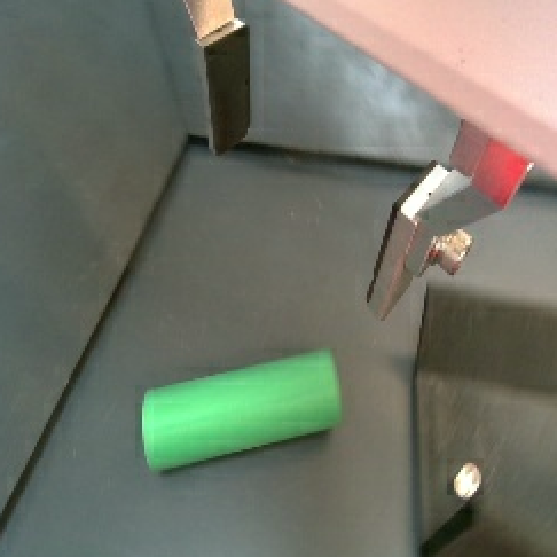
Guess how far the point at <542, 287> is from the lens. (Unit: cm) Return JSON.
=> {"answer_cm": 25.0}
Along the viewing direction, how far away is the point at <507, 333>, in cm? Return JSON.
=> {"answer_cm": 20.3}
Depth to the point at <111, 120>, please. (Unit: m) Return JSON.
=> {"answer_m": 0.277}
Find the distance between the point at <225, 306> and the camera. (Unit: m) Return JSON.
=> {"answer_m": 0.251}
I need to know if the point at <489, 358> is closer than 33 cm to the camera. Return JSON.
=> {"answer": true}
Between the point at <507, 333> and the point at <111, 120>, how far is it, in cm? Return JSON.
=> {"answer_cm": 29.5}
